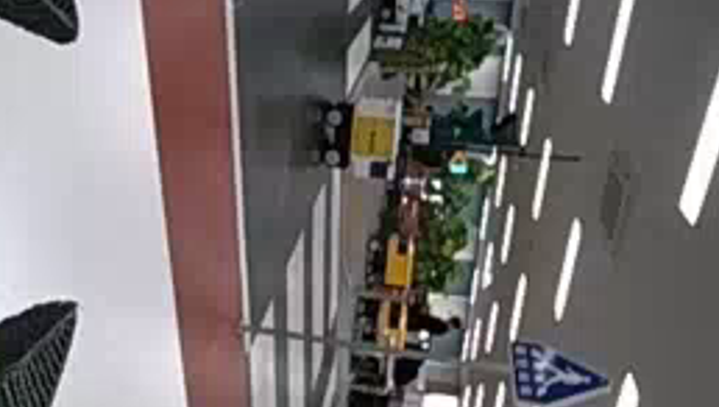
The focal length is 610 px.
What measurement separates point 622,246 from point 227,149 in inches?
146.56

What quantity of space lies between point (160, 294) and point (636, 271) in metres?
5.050

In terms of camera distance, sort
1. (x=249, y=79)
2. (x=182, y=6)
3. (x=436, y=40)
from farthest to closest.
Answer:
1. (x=436, y=40)
2. (x=249, y=79)
3. (x=182, y=6)

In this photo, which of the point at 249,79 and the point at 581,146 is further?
the point at 581,146

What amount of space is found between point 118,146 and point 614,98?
6240 mm

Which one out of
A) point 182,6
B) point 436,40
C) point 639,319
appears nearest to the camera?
point 182,6

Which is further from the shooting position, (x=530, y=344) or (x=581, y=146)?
(x=581, y=146)

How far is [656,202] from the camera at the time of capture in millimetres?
4698

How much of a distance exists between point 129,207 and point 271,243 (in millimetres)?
3863

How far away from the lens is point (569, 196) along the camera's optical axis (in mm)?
7324

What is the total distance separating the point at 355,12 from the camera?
673.4 cm

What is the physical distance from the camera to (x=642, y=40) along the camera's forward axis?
5.358 meters

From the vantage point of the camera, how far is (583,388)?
123.54 inches

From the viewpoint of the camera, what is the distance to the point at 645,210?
4.894 meters

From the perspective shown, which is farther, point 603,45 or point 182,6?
point 603,45

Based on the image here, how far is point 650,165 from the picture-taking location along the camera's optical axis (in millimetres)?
4896

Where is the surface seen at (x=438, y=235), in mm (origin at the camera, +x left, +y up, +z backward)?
(-1443, -579, -11431)

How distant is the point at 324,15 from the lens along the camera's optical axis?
520.1 centimetres

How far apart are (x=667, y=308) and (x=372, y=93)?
489.7 cm

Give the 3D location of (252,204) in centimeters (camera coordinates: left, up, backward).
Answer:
(66.5, -0.6, -368.6)

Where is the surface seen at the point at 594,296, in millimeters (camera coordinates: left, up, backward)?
(-2208, -873, -5960)

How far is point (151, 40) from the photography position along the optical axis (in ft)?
7.114

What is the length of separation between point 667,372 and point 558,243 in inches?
140.25
